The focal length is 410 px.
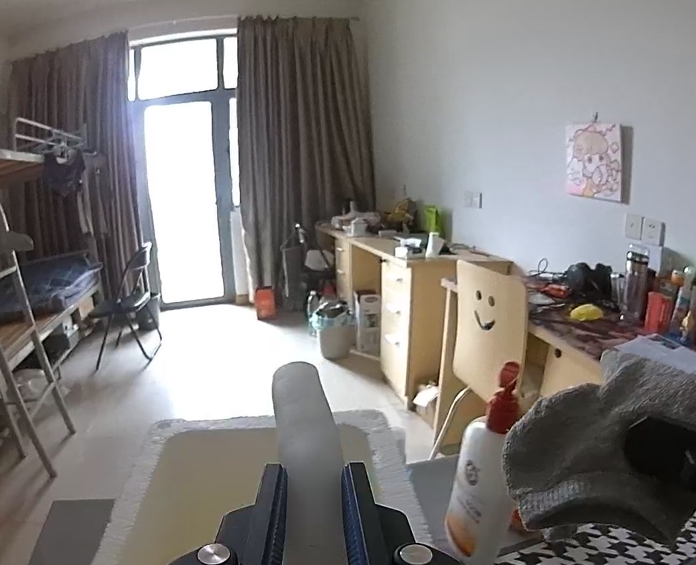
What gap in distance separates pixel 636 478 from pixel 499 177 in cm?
208.3

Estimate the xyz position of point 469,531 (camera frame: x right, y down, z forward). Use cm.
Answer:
(11.0, 20.7, 29.7)

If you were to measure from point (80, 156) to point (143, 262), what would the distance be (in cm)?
88.9

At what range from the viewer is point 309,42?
3316 mm

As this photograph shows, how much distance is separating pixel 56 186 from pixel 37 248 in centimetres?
121.3

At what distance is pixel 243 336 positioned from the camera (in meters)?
2.897

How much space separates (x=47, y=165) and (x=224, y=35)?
80.39 inches

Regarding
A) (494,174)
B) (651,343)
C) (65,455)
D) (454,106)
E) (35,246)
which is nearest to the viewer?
(651,343)

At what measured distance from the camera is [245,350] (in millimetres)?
2656

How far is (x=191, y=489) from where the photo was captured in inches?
9.82

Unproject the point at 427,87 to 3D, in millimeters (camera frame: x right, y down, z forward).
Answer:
(547, -1340, 2543)

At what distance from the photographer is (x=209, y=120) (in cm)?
338.5

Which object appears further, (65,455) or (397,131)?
(397,131)

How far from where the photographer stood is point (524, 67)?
1626 millimetres

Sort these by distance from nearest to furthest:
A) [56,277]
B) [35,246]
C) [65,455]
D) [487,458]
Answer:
[487,458], [65,455], [56,277], [35,246]

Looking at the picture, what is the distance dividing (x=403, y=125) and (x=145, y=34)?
241.1 centimetres

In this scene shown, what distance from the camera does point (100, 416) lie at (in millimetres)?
1789

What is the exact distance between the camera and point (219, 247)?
3.631 m

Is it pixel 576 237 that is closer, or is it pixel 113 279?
pixel 576 237

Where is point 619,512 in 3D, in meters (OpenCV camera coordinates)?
(0.081, 0.060, 0.087)

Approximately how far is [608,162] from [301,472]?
5.259ft

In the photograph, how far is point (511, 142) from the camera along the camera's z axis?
1.832 metres

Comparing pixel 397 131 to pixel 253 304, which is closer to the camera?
pixel 397 131
